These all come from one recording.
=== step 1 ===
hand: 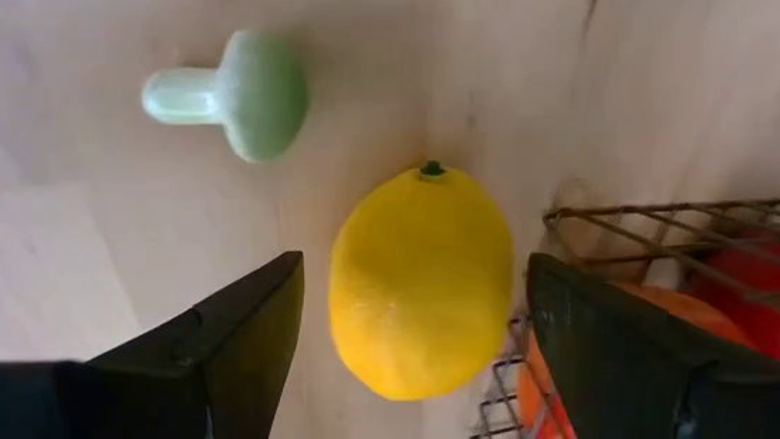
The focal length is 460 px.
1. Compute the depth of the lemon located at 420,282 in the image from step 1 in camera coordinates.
11 cm
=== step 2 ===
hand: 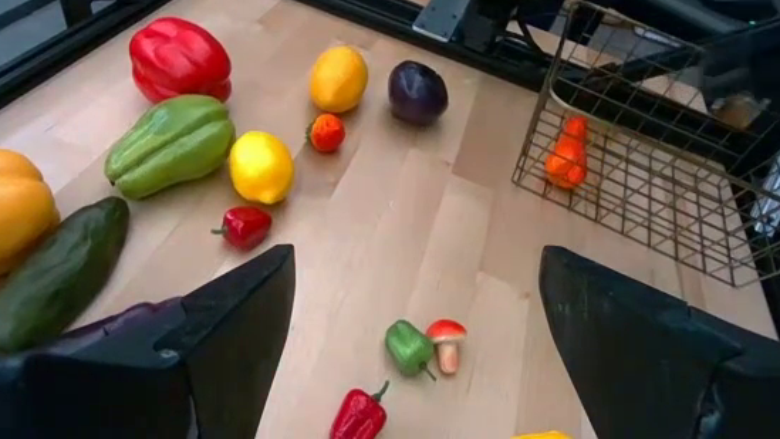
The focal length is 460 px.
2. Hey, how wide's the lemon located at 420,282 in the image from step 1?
5 cm
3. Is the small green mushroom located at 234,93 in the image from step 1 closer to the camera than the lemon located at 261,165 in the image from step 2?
yes
